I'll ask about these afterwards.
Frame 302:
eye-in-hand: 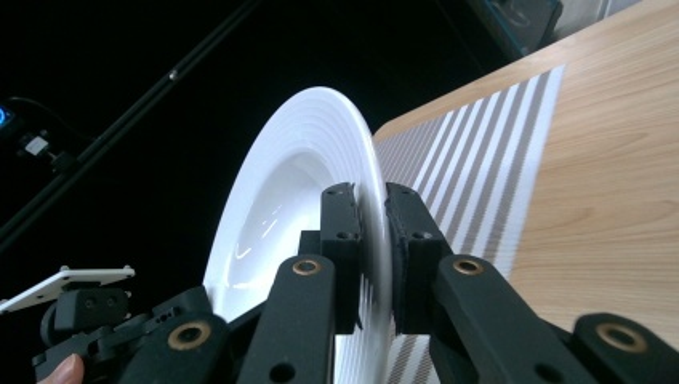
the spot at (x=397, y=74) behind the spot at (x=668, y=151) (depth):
117.2 cm.
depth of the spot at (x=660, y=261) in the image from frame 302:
17.9 cm.
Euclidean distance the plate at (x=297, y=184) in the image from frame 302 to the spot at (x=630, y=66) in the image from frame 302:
29.1 cm.
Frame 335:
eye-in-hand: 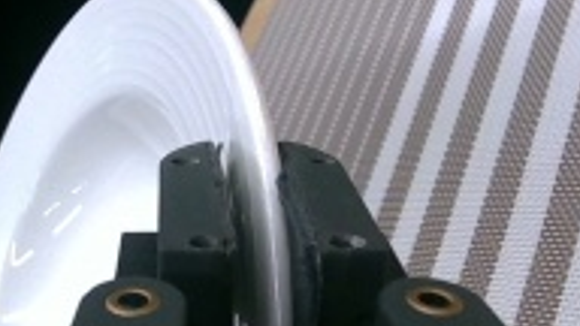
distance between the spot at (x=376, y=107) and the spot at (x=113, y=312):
24.6 cm.
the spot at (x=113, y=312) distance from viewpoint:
6.5 cm.
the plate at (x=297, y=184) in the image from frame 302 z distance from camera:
20.1 cm.
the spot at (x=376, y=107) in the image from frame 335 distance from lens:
30.2 cm.
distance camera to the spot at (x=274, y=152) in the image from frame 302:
20.7 cm.
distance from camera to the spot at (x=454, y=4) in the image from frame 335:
29.9 cm.
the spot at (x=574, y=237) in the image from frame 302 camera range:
22.2 cm.
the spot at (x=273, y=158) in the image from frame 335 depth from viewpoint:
9.4 cm.
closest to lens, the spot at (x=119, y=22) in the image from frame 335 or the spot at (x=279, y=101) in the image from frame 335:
The spot at (x=119, y=22) in the image from frame 335.
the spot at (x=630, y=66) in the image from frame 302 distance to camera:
28.2 cm.
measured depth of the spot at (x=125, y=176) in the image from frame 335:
18.9 cm.
